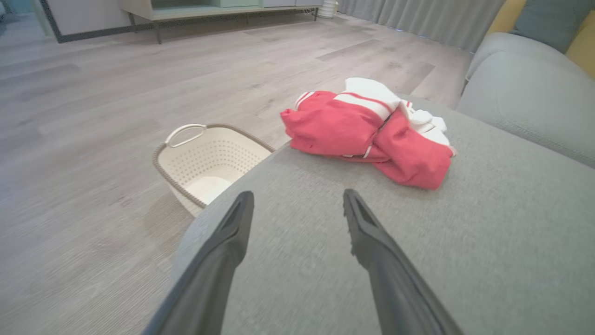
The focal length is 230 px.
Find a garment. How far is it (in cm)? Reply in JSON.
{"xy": [347, 126], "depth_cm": 22.5}
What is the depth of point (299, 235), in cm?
19.0
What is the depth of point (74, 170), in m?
0.647
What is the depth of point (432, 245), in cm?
18.5
